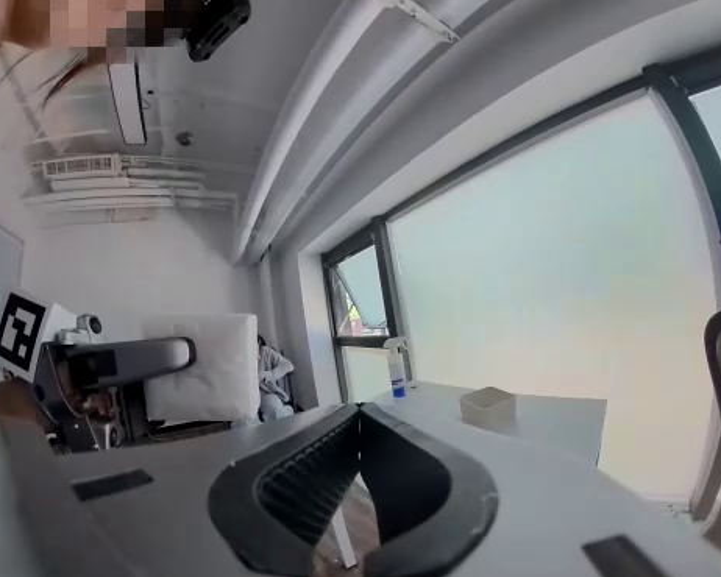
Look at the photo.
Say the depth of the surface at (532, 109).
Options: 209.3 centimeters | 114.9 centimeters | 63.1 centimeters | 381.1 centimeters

63.1 centimeters

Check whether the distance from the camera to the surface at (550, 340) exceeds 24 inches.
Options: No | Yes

Yes

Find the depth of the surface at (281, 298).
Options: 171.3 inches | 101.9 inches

101.9 inches

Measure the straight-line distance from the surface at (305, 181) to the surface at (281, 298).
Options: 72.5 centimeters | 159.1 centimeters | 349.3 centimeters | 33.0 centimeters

159.1 centimeters

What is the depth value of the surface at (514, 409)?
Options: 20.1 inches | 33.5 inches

20.1 inches

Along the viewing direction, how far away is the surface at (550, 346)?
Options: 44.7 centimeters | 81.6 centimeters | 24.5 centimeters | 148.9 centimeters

81.6 centimeters

